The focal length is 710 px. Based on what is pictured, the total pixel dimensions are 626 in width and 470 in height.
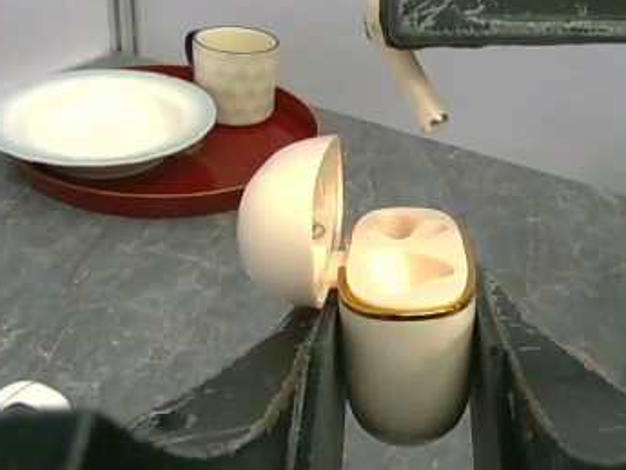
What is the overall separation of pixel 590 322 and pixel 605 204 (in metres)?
0.207

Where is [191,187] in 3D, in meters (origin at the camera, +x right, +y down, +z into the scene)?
(-0.108, -0.044, 0.670)

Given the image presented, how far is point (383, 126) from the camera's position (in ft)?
2.831

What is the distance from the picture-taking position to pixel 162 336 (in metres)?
0.514

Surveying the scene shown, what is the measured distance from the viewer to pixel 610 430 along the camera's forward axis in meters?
0.070

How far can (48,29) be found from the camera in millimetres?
892

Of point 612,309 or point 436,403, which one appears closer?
point 436,403

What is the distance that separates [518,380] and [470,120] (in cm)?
75.2

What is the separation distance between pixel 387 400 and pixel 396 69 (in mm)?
58

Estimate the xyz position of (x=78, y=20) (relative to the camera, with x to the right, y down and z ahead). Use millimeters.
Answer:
(-291, -270, 930)

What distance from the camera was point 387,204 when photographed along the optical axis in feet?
2.234

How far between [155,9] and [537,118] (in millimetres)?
522

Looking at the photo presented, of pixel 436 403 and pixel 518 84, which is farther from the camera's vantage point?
pixel 518 84

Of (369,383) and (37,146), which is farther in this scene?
(37,146)

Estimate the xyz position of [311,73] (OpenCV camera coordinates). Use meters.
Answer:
(-0.001, -0.200, 0.883)

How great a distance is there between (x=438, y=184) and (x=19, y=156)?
1.249 ft

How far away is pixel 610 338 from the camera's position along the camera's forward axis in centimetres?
53.2

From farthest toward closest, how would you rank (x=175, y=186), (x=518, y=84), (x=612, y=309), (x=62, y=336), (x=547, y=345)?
(x=518, y=84) > (x=175, y=186) > (x=612, y=309) > (x=62, y=336) > (x=547, y=345)

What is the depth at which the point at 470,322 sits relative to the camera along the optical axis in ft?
0.377

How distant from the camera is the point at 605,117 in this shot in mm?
736

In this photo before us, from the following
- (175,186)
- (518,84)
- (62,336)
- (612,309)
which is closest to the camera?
(62,336)

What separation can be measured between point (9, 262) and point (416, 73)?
0.513m

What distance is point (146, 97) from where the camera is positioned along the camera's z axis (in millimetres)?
759
